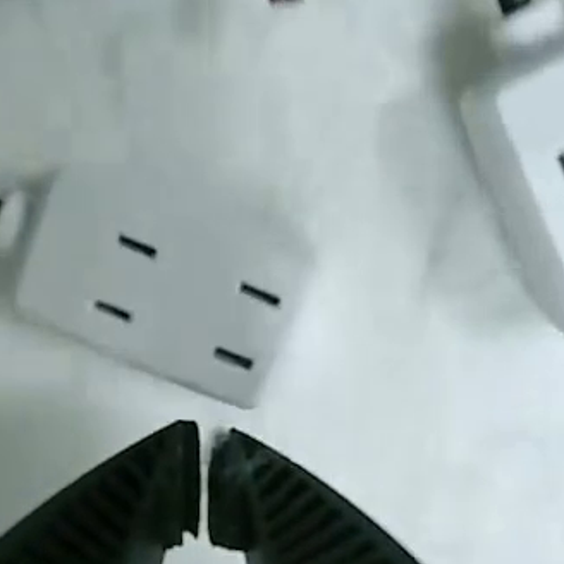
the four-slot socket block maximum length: 6cm
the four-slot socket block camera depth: 16cm
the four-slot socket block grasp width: 4cm
